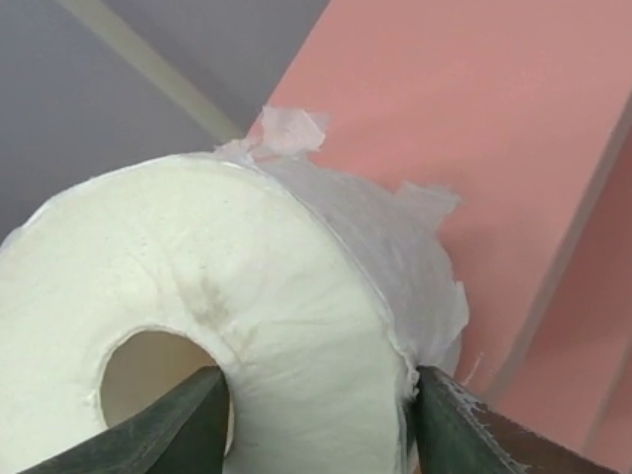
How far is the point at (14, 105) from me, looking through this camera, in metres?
0.661 m
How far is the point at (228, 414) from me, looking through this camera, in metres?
0.132 m
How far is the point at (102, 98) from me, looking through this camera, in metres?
0.642 m
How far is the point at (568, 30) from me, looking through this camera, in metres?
0.274 m
